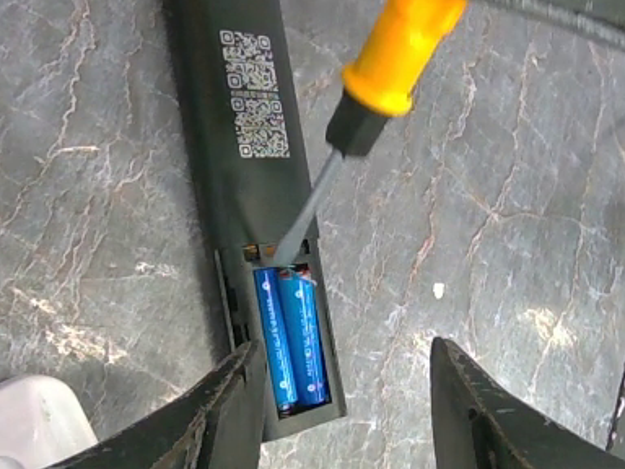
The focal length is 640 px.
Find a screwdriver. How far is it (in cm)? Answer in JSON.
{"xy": [422, 12], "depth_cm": 13.7}
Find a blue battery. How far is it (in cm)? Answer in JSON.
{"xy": [282, 375], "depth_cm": 19.6}
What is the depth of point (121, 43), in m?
0.189
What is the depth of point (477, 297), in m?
0.284
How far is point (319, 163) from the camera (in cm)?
23.4
